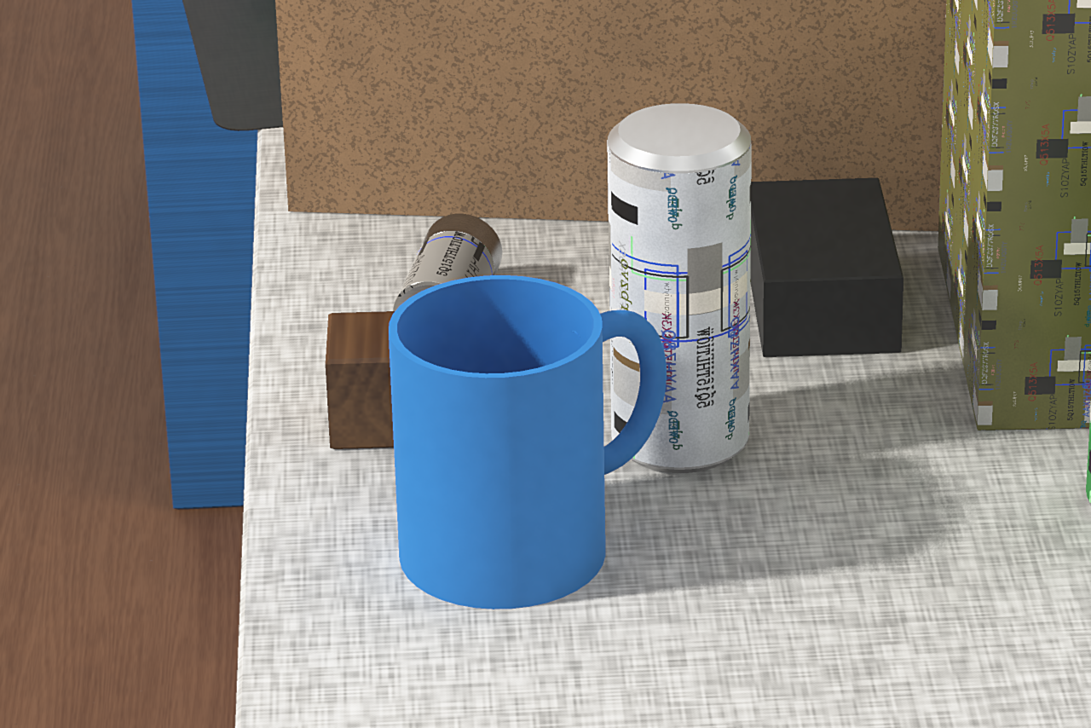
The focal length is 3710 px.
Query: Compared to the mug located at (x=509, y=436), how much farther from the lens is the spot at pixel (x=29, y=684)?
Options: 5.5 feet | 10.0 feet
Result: 5.5 feet
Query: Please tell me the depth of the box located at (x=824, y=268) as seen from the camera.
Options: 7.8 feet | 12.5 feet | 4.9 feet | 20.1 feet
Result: 4.9 feet
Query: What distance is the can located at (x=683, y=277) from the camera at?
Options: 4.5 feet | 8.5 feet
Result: 4.5 feet
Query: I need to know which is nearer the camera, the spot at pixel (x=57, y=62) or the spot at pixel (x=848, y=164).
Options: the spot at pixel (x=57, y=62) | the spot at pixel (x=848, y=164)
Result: the spot at pixel (x=848, y=164)
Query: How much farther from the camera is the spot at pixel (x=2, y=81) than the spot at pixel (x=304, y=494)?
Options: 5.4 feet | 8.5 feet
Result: 8.5 feet
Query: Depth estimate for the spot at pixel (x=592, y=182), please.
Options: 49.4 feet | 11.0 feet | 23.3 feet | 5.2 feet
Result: 5.2 feet
